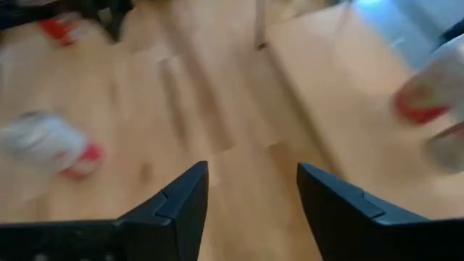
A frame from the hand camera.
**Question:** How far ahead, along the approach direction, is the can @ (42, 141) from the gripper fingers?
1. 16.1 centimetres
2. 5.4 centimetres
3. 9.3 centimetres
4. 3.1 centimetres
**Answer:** 1

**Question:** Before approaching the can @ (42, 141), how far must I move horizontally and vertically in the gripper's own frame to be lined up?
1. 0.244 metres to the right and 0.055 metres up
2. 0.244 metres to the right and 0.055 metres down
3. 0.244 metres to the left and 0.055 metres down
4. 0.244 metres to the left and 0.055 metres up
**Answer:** 3

